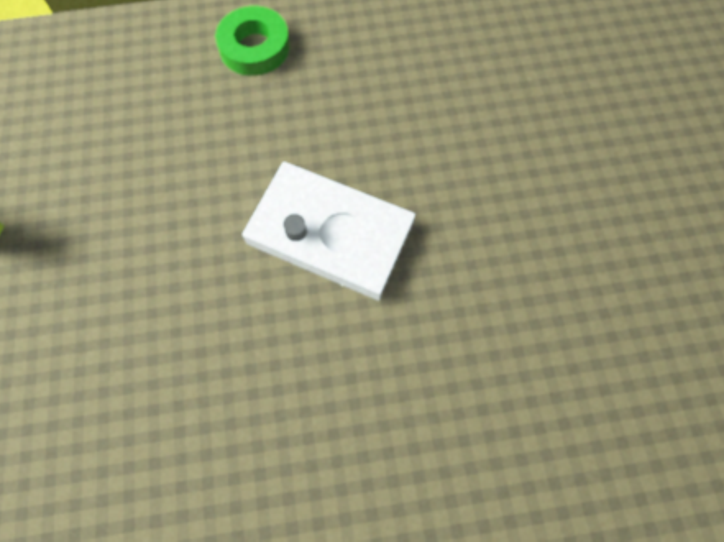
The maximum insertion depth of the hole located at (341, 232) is 6 millimetres.
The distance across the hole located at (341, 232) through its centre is 34 millimetres.
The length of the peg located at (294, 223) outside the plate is 15 millimetres.
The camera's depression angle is 71°.
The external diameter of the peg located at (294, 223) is 17 millimetres.
